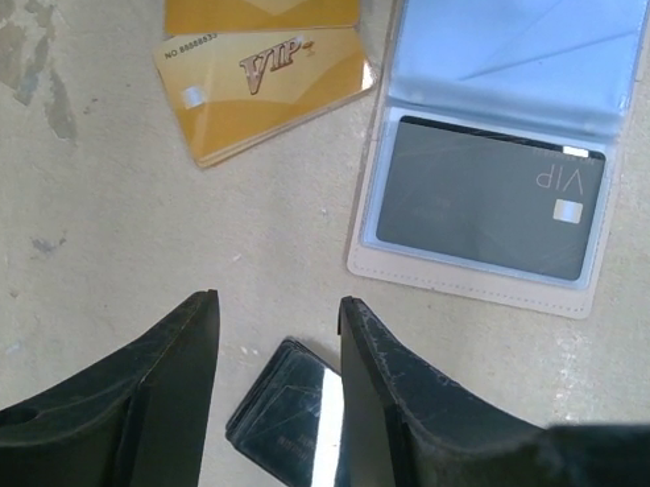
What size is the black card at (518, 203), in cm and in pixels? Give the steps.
Real size: about 8.7 cm
Opposite edges: (388, 177), (592, 218)
Size in the image = sqrt((592 - 388)^2 + (218 - 177)^2) = 208 px
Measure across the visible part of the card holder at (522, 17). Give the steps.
Real size: about 10.2 cm
Opposite edges: (382, 82), (624, 130)
Size in the image = sqrt((624 - 382)^2 + (130 - 82)^2) = 247 px
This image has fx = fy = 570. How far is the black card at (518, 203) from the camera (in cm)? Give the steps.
Distance from the camera = focal length * real size / size in the image = 570 * 8.7 / 208 = 23.8 cm
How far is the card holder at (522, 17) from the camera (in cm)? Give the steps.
Distance from the camera = focal length * real size / size in the image = 570 * 10.2 / 247 = 23.5 cm
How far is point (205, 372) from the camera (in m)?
0.124
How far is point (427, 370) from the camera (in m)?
0.095
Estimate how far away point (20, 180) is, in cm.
27.1
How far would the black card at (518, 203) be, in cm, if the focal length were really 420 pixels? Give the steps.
Distance from the camera = focal length * real size / size in the image = 420 * 8.7 / 208 = 17.6 cm
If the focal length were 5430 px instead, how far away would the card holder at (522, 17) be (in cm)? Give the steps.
Distance from the camera = focal length * real size / size in the image = 5430 * 10.2 / 247 = 224.2 cm
